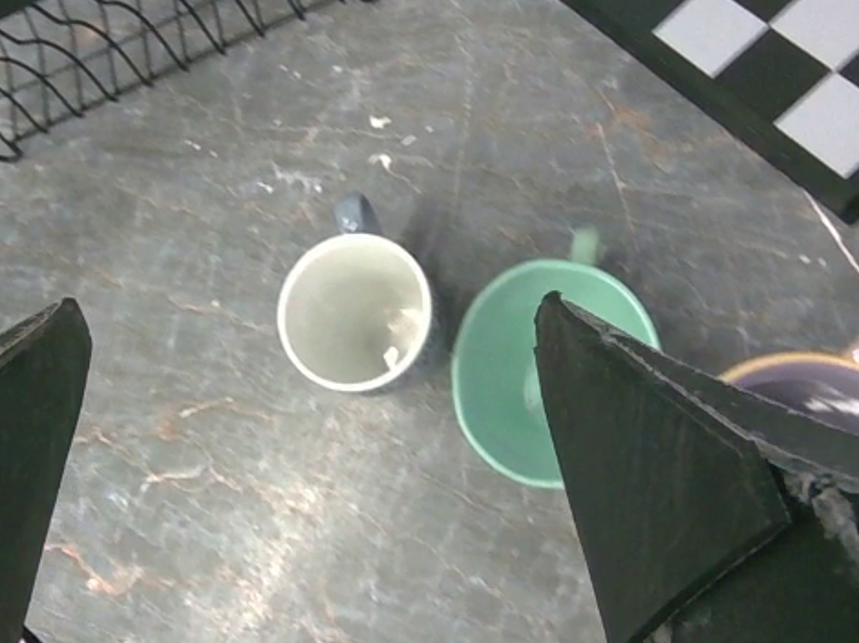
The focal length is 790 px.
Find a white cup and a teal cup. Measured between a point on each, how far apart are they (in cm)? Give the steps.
White cup: at (357, 300), depth ≈ 39.0 cm
Teal cup: at (496, 390), depth ≈ 36.6 cm
Difference in the image plane ≈ 7.5 cm
Depth difference = 39.0 - 36.6 = 2.4 cm
Total distance = √(difference in the image plane² + depth difference²) = √(7.5² + 2.4²) = 7.9 cm
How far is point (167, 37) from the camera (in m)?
0.531
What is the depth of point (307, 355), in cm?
34.9
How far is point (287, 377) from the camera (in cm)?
43.7
